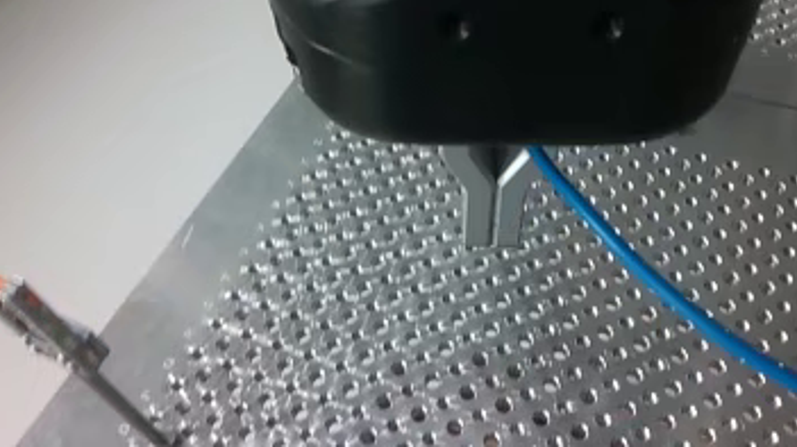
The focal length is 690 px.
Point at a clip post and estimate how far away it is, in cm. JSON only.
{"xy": [30, 316], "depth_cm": 23.3}
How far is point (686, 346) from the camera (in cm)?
37.9
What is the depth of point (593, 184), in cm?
45.3
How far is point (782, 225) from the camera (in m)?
0.426
